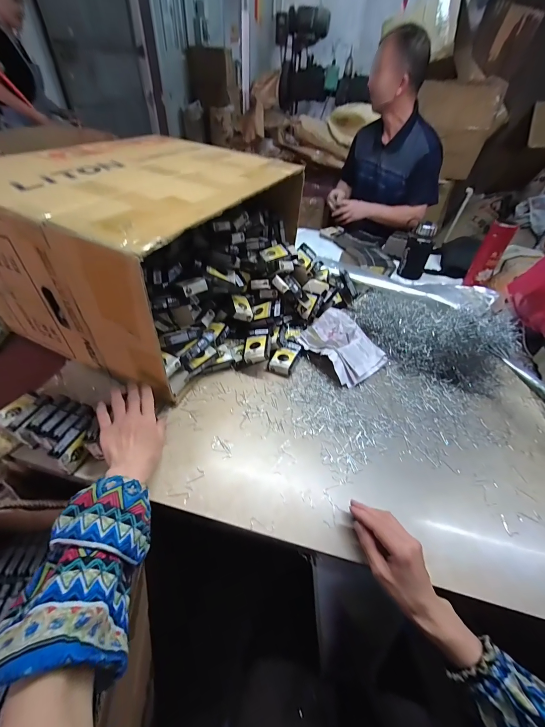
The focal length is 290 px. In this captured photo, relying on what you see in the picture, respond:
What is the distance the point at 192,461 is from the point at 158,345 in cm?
20.2

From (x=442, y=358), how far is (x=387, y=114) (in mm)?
1072

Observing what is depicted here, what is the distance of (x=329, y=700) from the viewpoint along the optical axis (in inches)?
18.07

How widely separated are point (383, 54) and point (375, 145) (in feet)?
0.89

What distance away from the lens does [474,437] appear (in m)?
0.56

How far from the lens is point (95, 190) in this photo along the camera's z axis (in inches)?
18.39

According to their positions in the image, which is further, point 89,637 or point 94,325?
point 94,325

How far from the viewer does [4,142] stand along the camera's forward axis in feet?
3.86

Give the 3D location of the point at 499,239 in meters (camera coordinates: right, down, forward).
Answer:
(0.619, -0.340, 0.805)

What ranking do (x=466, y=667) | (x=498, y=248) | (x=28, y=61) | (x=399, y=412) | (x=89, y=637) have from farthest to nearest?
(x=28, y=61) → (x=498, y=248) → (x=399, y=412) → (x=466, y=667) → (x=89, y=637)

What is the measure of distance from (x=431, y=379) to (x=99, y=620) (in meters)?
0.67

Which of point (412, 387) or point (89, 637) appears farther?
point (412, 387)

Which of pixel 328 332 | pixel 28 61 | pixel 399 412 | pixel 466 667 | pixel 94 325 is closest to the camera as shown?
pixel 466 667

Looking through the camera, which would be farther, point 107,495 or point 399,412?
point 399,412

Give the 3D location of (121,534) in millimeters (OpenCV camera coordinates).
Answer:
(-172, 195, 336)

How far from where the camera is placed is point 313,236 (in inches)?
49.71

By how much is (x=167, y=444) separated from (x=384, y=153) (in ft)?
4.54

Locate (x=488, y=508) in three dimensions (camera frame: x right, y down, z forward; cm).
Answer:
(34.3, 23.0, 46.7)

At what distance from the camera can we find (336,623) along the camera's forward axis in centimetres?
43.4

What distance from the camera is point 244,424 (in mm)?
556

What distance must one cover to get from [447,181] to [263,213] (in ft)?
6.78

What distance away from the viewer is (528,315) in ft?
2.29

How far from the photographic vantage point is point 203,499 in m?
0.46
